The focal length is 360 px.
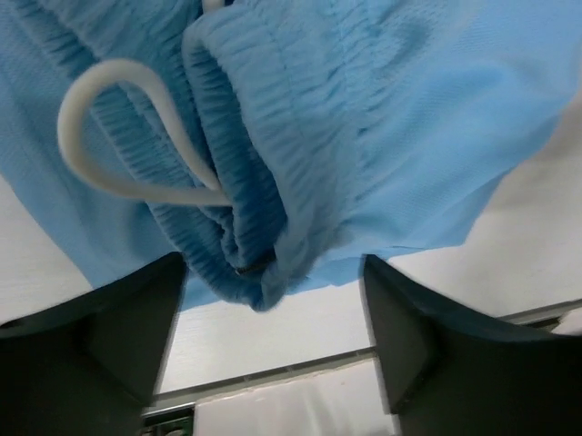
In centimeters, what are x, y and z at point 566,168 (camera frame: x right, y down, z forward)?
(23.0, -4.3, 28.8)

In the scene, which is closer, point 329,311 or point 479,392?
point 479,392

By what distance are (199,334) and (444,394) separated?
0.253 meters

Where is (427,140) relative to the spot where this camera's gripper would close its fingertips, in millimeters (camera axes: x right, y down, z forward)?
(75, -56, 23)

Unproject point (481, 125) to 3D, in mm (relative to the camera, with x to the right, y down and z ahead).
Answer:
(101, -49, 181)

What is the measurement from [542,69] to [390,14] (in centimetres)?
9.8

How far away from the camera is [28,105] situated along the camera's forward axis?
131mm

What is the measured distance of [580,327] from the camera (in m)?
0.664

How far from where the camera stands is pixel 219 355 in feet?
1.087

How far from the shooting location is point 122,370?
95 mm

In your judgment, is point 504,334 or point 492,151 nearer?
point 504,334

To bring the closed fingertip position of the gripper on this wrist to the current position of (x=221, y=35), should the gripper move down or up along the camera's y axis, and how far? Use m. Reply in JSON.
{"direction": "up", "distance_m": 0.073}

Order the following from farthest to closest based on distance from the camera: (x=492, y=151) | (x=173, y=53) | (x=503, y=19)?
(x=492, y=151)
(x=503, y=19)
(x=173, y=53)

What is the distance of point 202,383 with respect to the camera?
0.363 m

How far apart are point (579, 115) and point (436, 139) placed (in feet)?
0.499

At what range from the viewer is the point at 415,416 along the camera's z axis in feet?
0.288

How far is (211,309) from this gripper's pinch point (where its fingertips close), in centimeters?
14.4

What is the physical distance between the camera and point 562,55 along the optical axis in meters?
0.173

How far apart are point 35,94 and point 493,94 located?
0.196 meters

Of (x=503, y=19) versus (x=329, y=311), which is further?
(x=329, y=311)

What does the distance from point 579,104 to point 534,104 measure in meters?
0.085

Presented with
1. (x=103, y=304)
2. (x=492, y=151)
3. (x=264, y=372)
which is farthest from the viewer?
(x=264, y=372)

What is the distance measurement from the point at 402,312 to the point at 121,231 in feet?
0.450

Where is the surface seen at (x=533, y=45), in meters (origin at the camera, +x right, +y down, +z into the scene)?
(0.115, -0.081, 0.164)

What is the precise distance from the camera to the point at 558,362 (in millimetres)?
45

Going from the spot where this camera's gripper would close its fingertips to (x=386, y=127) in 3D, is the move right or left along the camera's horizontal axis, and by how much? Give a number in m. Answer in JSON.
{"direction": "right", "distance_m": 0.050}

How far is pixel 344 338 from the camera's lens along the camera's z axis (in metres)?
0.391
